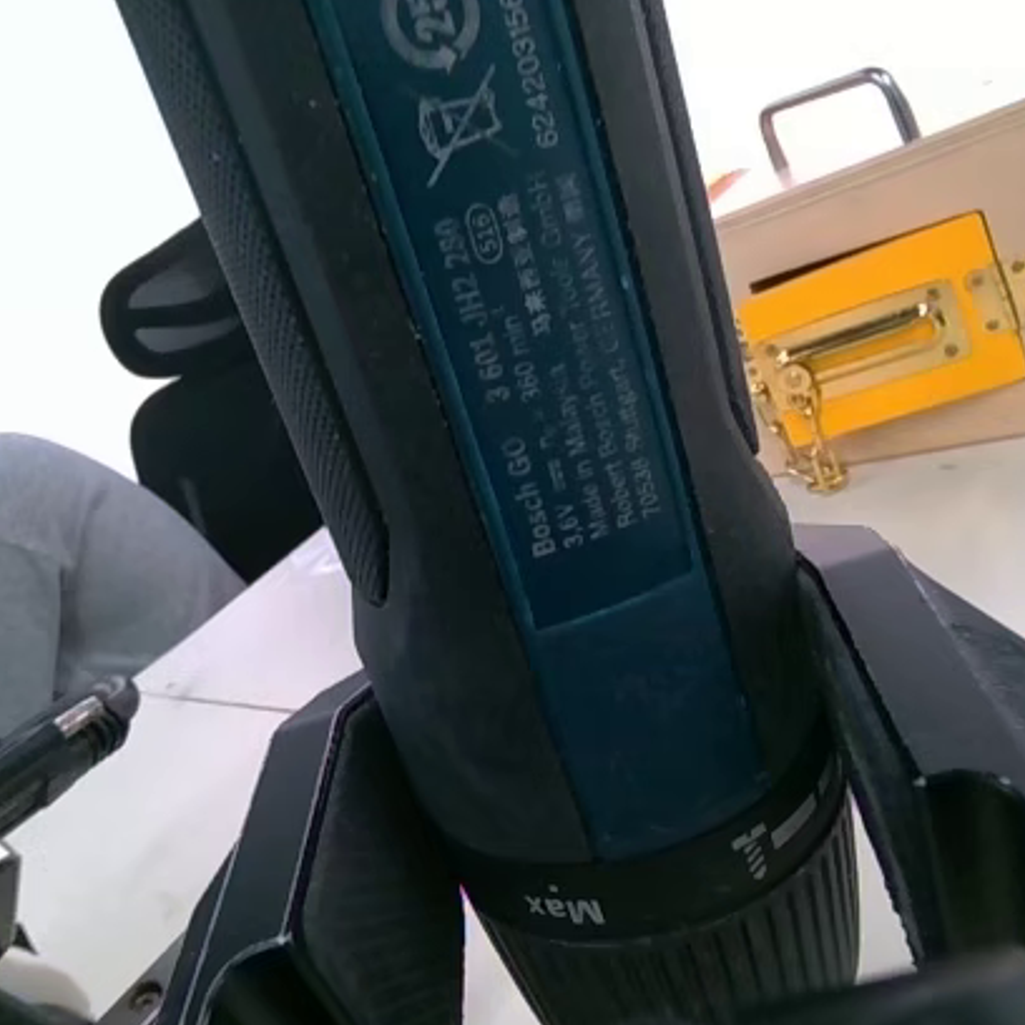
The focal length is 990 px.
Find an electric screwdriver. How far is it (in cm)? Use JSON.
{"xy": [448, 182], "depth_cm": 5.8}
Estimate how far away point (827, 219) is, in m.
0.35
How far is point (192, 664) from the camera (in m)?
0.59
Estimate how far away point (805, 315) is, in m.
0.36
